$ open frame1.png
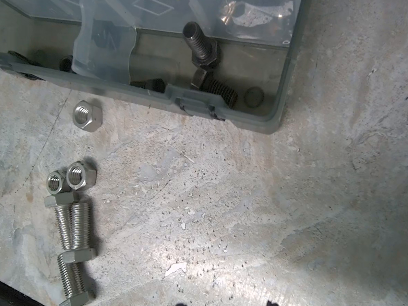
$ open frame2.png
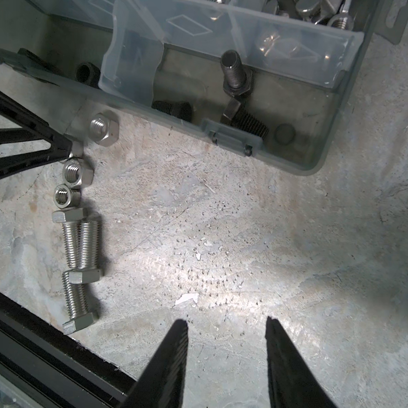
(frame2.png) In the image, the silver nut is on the left.
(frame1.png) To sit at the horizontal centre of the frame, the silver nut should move right.
